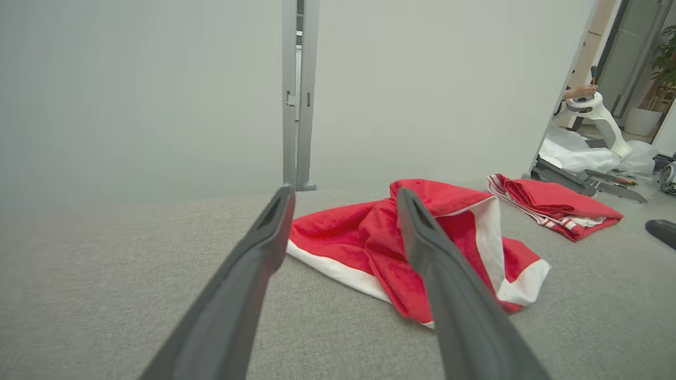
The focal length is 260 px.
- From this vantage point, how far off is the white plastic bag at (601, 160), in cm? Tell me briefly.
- Depth: 175.9 centimeters.
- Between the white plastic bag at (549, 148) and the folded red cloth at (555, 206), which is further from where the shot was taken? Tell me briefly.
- The white plastic bag.
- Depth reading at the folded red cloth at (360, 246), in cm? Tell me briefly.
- Roughly 30.0 centimeters from the viewpoint.
